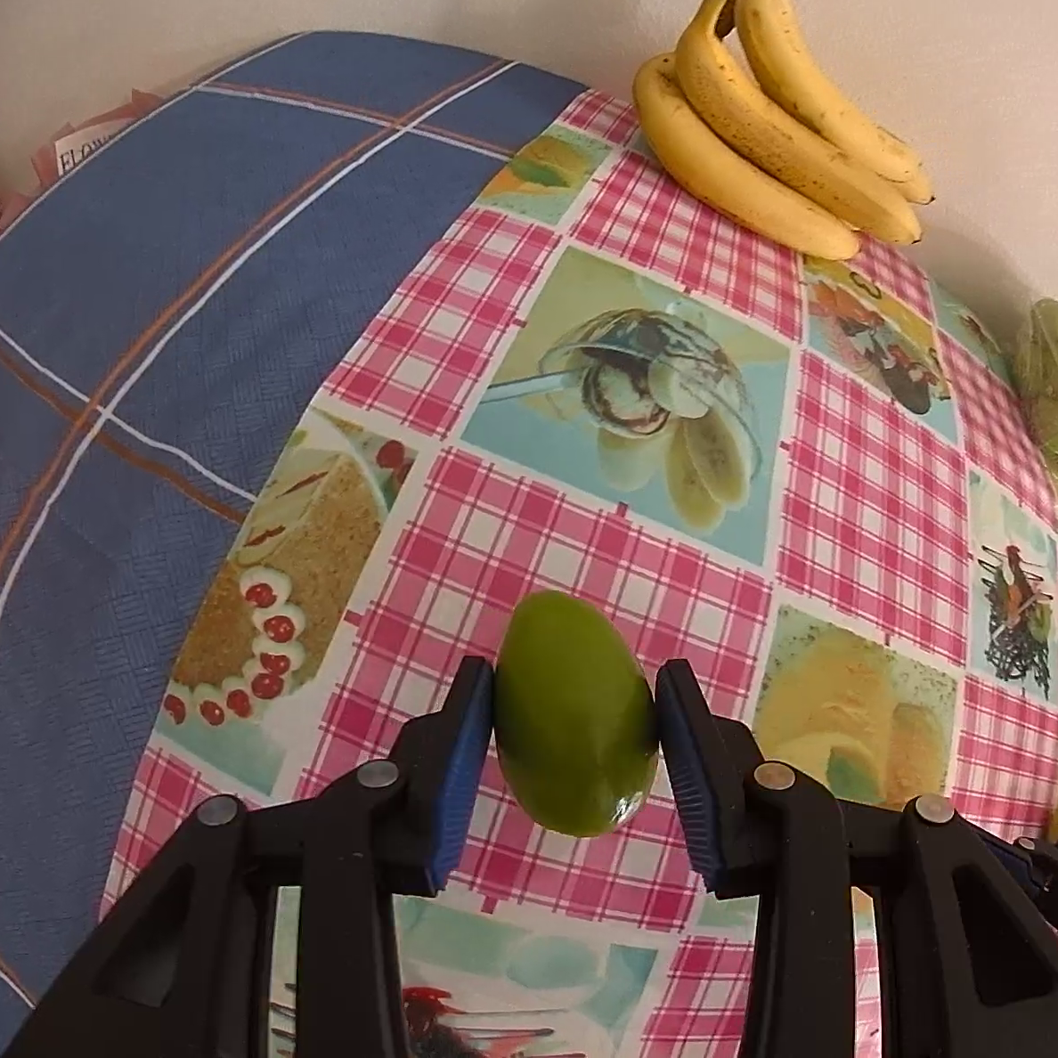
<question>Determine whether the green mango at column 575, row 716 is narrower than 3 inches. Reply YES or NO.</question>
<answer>YES</answer>
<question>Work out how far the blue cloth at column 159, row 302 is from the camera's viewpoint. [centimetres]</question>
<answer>I'd say 17 centimetres.</answer>
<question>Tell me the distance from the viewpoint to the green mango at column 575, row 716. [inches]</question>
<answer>It's about 4 inches away.</answer>
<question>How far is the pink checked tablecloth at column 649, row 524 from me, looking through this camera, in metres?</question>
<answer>It's about 0.19 metres away.</answer>
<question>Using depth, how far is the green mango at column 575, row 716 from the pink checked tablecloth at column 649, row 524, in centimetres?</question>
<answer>Around 9 centimetres, point to point.</answer>
